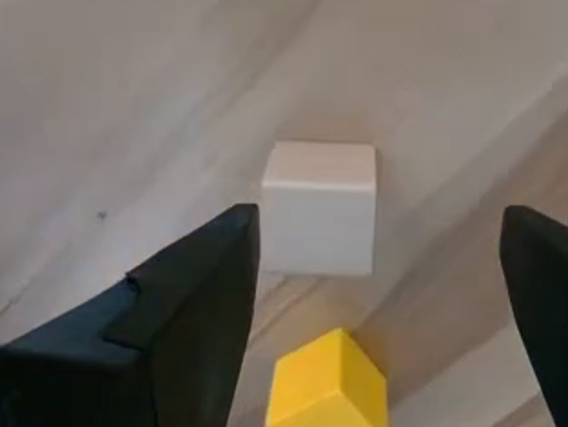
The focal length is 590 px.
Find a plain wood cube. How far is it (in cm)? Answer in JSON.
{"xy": [318, 209], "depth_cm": 15.9}
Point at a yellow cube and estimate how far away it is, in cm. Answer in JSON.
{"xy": [329, 391], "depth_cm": 17.9}
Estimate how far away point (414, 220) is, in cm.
18.9
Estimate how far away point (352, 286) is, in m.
0.199
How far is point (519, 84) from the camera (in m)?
0.171
